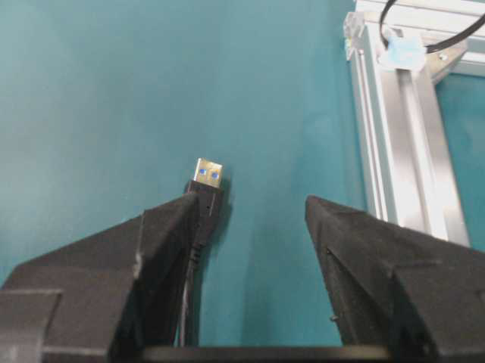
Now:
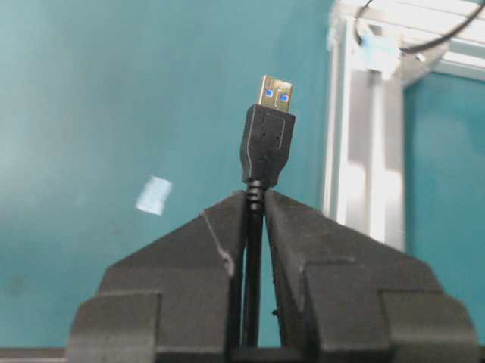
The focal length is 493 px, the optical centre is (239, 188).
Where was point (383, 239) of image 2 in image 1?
[442, 232]
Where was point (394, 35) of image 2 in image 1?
[417, 36]
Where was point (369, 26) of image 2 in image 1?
[391, 28]
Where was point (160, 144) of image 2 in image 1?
[194, 161]
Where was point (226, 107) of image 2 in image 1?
[255, 120]
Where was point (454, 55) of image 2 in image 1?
[472, 55]
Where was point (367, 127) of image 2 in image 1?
[406, 124]
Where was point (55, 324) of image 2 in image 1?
hidden
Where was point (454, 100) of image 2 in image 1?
[477, 99]
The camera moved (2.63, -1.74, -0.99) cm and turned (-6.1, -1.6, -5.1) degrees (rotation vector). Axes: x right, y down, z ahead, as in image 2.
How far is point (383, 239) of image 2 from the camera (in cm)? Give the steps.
Same point in image 1: (442, 232)
Lens distortion: small
Corrected for the turn = (442, 232) rotated by (6.1, 1.6, 5.1) degrees = (455, 198)
Disparity in x = 455 - 383 = 72 px
Pixels from centre = 455 - 239 = 216 px
Depth = (focal length × move right - pixels from centre × move ahead) / disparity = (493 × 2.63 - 216 × (-0.99)) / 72 = (1296.59 - (-213.84)) / 72 = 1510.43 / 72 = 21.0 cm
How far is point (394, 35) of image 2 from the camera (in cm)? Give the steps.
Same point in image 1: (417, 36)
Lens distortion: small
Corrected for the turn = (417, 36) rotated by (6.1, 1.6, 5.1) degrees = (456, -7)
Disparity in x = 456 - 394 = 62 px
Pixels from centre = 456 - 239 = 217 px
Depth = (focal length × move right - pixels from centre × move ahead) / disparity = (493 × 2.63 - 217 × (-0.99)) / 62 = (1296.59 - (-214.83)) / 62 = 1511.42 / 62 = 24.4 cm
